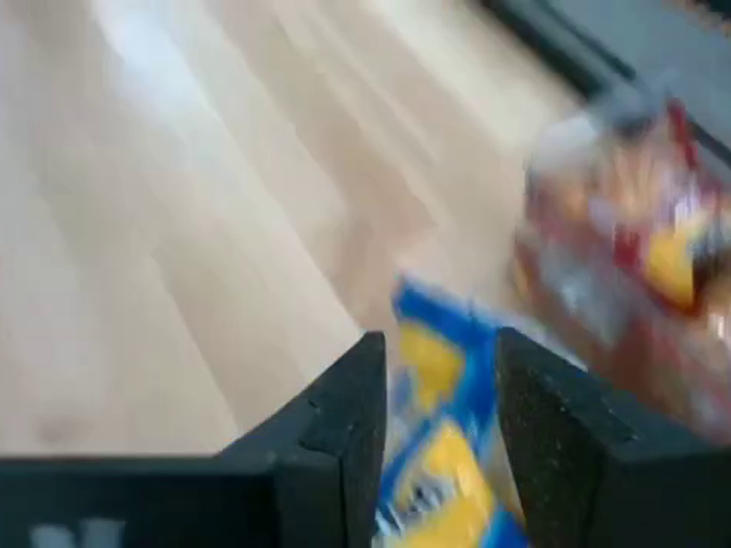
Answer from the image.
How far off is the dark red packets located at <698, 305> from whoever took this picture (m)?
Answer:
Looks like 0.242 m.
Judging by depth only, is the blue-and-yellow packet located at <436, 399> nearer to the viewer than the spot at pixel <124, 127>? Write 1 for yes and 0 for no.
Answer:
1
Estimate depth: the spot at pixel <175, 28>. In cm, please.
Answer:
46.7 cm, roughly.
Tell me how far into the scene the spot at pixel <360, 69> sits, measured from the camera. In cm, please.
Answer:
Close to 45.0 cm.
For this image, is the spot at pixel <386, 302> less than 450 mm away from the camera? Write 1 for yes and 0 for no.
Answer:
1
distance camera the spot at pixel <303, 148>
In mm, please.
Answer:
400 mm from the camera.
